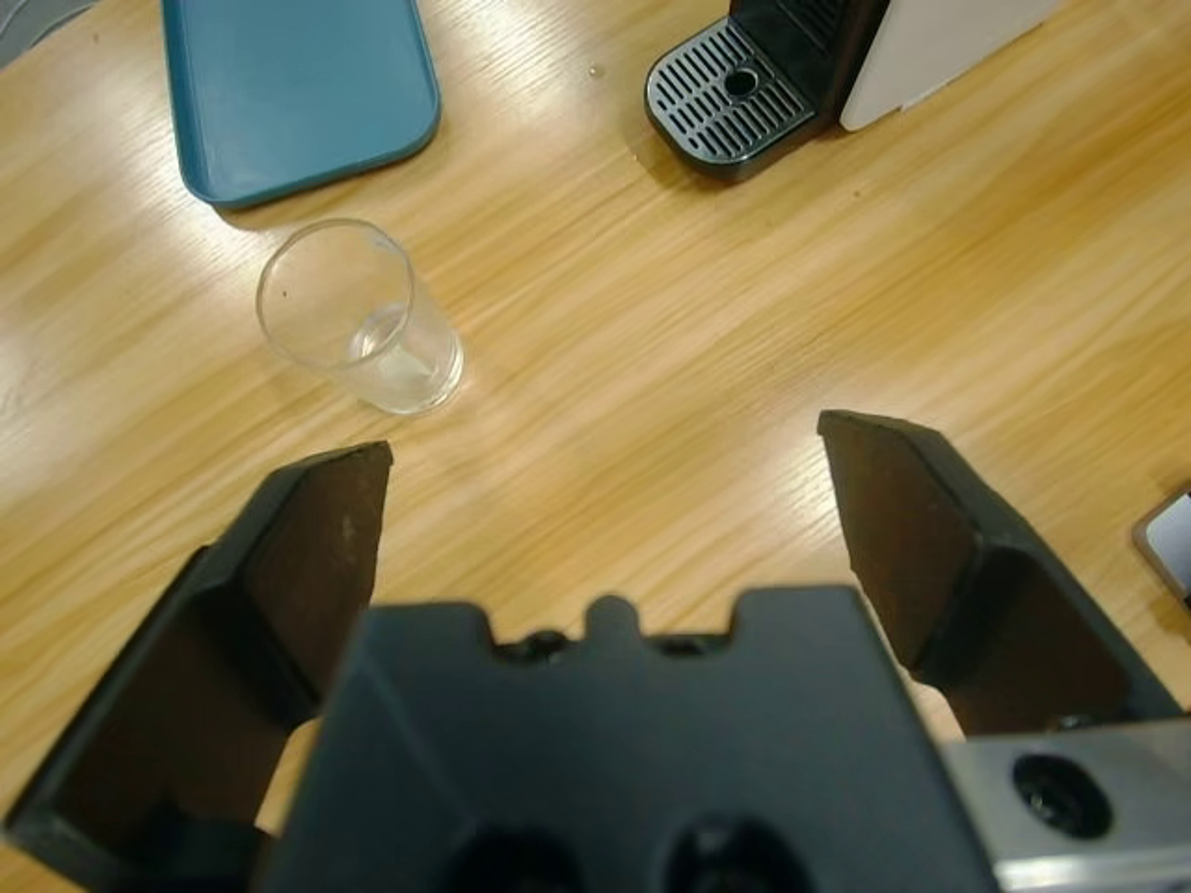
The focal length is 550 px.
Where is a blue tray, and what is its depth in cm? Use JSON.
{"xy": [294, 93], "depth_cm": 35.6}
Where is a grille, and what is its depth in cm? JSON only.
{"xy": [721, 121], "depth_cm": 31.3}
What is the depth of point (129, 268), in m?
0.345
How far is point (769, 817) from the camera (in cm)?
4.1
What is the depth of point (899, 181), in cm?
32.9
